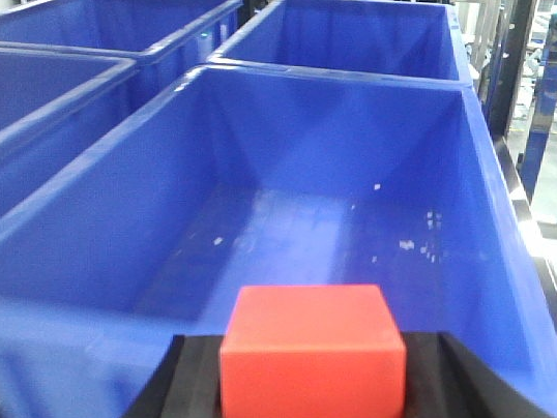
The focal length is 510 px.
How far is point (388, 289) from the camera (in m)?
0.559
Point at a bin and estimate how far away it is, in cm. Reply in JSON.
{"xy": [105, 298], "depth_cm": 45.6}
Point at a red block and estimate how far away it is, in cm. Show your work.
Position in the image: (314, 381)
Opposite edges: (221, 390), (405, 390)
Apparent span = 405 - 221 = 184 px
True span ≈ 3.4 cm
Distance from the camera = focal length * true span / apparent span = 510 * 3.4 / 184 = 9.4 cm
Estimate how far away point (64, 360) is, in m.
0.272
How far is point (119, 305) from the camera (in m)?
0.482
